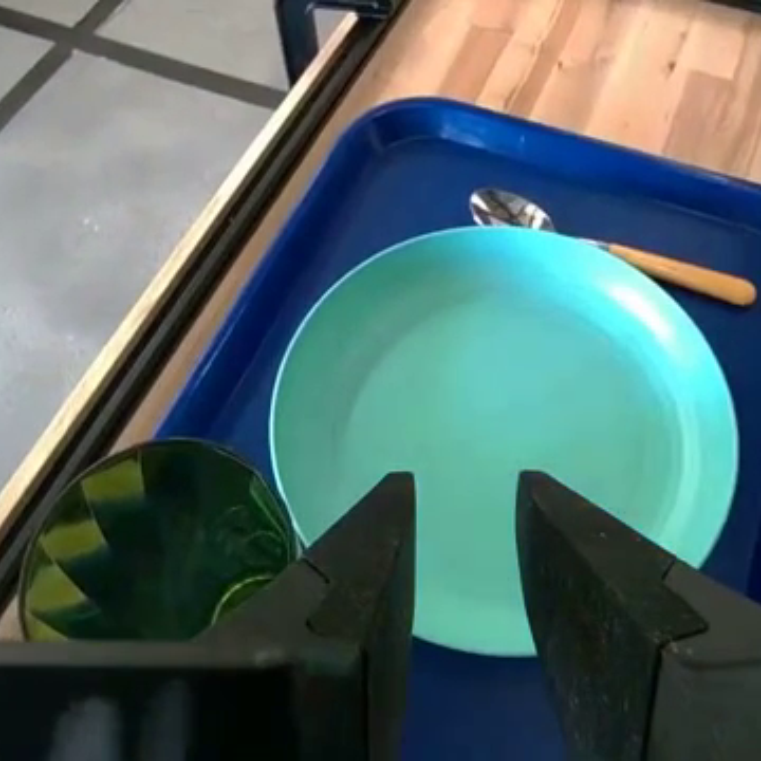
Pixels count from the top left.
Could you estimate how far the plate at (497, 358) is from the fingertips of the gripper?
approx. 12.6 inches
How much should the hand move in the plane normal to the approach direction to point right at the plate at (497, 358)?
right 1.7 inches, down 2.9 inches
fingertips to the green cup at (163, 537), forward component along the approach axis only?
approx. 5.7 inches
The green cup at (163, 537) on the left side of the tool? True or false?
true
